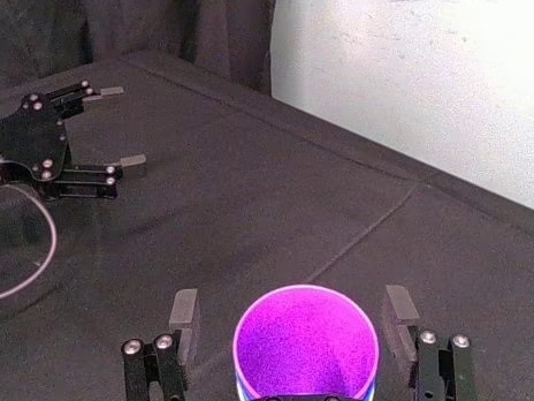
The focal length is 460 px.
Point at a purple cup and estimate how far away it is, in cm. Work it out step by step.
Pixel: (305, 340)
Edges: (234, 343), (377, 342)
Apparent size = √((377 − 234)² + (343 − 342)²) = 143 px
Actual size ≈ 6.6 cm
Distance from the camera = focal length × actual size / apparent size = 460 × 6.6 / 143 = 21.2 cm
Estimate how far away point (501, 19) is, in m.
0.62
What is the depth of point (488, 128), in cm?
69.7
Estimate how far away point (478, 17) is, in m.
0.64
